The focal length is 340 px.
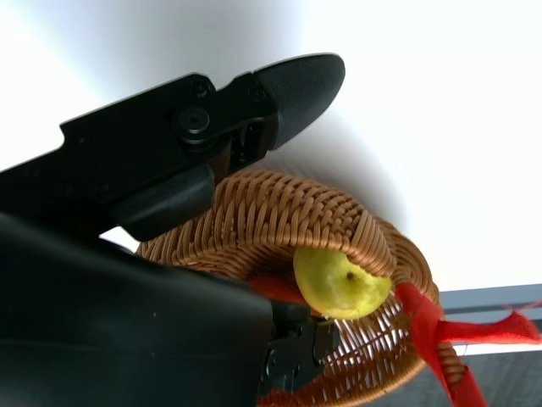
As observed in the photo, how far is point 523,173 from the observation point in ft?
0.75

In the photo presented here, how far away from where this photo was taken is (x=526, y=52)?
0.18m

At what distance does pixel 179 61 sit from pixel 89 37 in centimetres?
4.4

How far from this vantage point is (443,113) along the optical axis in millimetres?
195

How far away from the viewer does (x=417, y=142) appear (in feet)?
0.67

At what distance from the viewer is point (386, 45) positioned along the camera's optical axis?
169mm

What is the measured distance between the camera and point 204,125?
7.9cm

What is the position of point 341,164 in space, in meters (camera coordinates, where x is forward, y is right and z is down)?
(0.211, 0.043, -0.026)

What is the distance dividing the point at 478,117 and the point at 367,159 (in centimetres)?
6.9

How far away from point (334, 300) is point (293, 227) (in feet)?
0.16

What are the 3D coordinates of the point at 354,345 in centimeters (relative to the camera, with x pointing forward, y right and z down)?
(25.3, 6.2, 10.6)

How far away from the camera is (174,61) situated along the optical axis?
0.17 m

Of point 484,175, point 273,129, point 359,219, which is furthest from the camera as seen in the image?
point 484,175

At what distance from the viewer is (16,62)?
0.17 metres

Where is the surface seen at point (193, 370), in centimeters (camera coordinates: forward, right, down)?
(6.7, -1.6, 3.3)

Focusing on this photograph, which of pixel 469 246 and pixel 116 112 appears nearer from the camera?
pixel 116 112

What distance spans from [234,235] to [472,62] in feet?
0.51

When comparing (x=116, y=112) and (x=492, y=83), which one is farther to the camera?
(x=492, y=83)

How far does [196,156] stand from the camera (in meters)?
0.08

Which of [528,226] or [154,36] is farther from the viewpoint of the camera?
[528,226]

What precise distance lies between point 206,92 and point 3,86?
0.15m

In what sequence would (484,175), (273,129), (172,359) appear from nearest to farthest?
(172,359) → (273,129) → (484,175)
